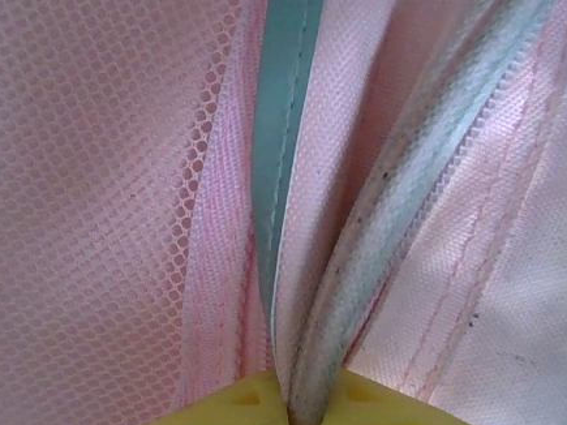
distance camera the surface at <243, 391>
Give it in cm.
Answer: 8.2 cm
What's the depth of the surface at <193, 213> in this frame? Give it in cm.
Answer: 9.8 cm
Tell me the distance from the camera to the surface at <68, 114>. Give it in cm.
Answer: 9.8 cm
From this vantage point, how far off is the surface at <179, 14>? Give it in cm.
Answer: 9.7 cm
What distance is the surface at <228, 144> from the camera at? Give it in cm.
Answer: 9.6 cm
